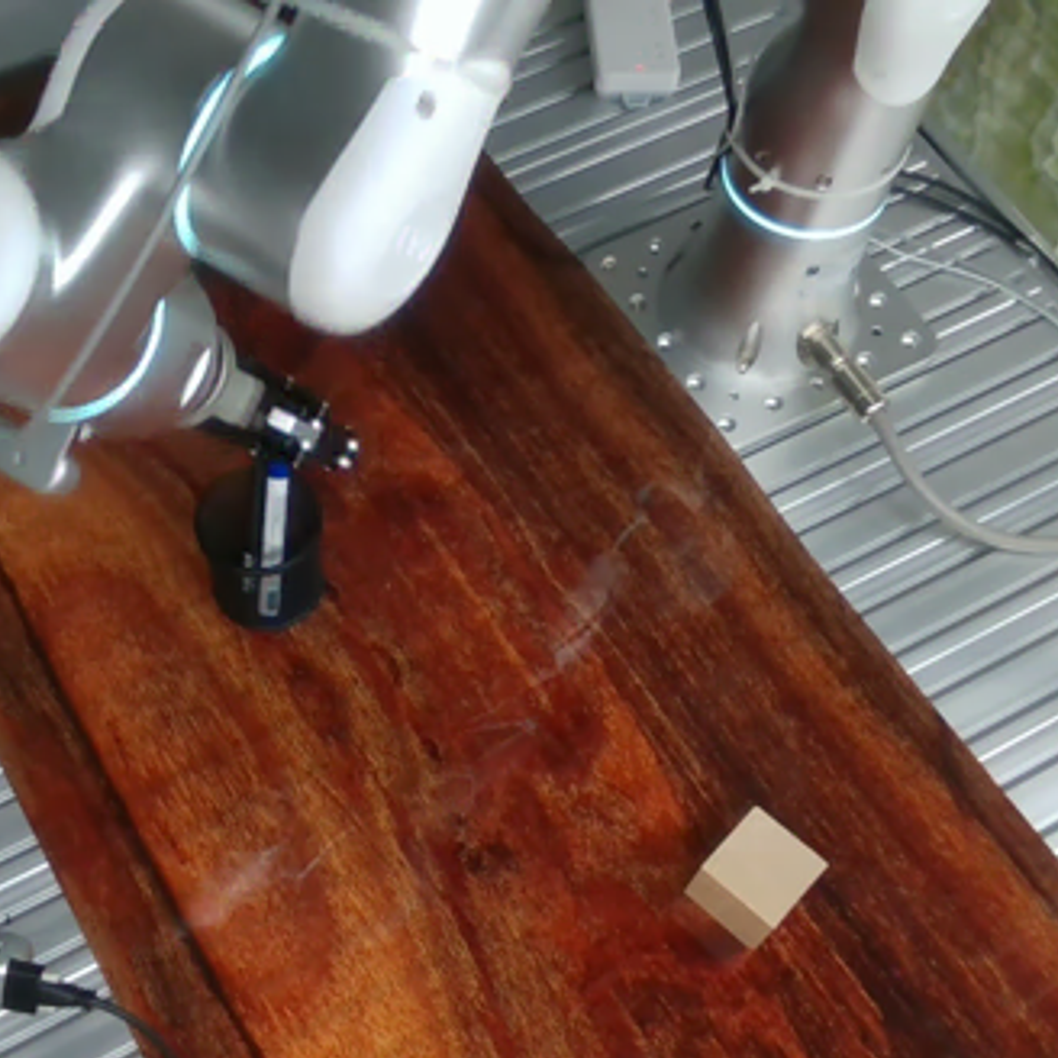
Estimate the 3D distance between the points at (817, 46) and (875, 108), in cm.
5.7
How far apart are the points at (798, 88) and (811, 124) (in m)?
0.025
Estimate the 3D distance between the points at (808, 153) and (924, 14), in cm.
13.9
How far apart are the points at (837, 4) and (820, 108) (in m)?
0.082
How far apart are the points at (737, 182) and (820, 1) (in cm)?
17.9
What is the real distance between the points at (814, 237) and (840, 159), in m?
0.077
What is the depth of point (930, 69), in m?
0.954
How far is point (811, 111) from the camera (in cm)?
98.6
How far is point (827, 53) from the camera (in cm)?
94.7
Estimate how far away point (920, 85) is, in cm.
96.6
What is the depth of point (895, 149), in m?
1.017
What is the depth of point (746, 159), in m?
1.061
